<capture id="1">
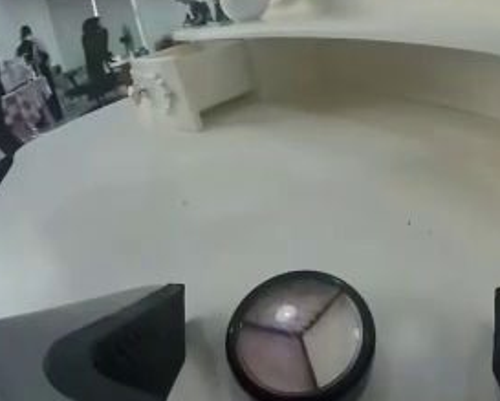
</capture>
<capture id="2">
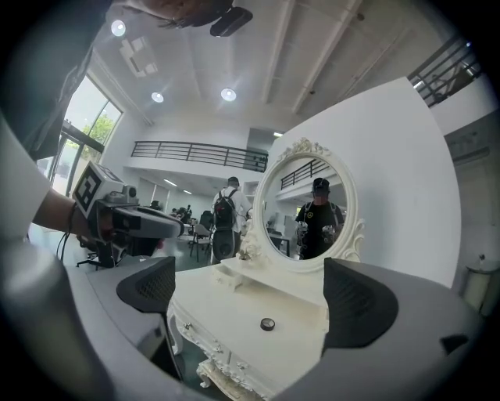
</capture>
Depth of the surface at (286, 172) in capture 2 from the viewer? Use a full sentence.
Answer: The range from the camera to the surface at (286, 172) in capture 2 is 70.1cm.
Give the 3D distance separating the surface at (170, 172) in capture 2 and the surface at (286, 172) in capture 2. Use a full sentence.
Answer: The surface at (170, 172) in capture 2 and the surface at (286, 172) in capture 2 are 415.2cm apart.
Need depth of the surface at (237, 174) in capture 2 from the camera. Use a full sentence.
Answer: The surface at (237, 174) in capture 2 appears at a camera distance of 380.7cm.
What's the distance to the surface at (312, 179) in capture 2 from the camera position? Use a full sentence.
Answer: The distance from the camera to the surface at (312, 179) in capture 2 is 60.6cm.
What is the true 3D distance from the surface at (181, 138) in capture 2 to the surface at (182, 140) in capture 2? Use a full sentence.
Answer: Measured point to point, the surface at (181, 138) in capture 2 and the surface at (182, 140) in capture 2 are 12.8cm apart.
